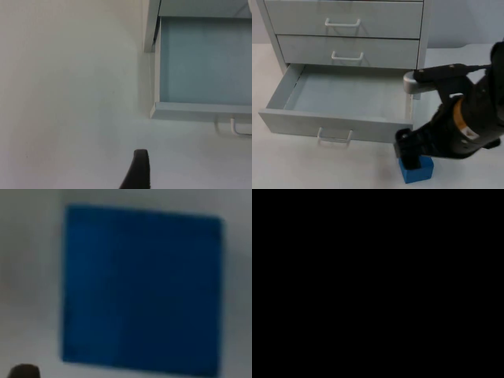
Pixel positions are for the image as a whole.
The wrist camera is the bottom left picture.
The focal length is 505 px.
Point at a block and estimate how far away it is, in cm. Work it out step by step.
Position in the image: (142, 291)
Edges: (139, 370), (145, 210)
Size in pixels = √((145 − 139)² + (370 − 210)²) = 160 px
Actual size ≈ 5.1 cm
Distance from the camera = focal length × actual size ÷ size in pixels = 505 × 5.1 ÷ 160 = 16.1 cm
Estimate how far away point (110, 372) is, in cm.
20.9
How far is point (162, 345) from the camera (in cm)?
16.2
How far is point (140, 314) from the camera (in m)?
0.162
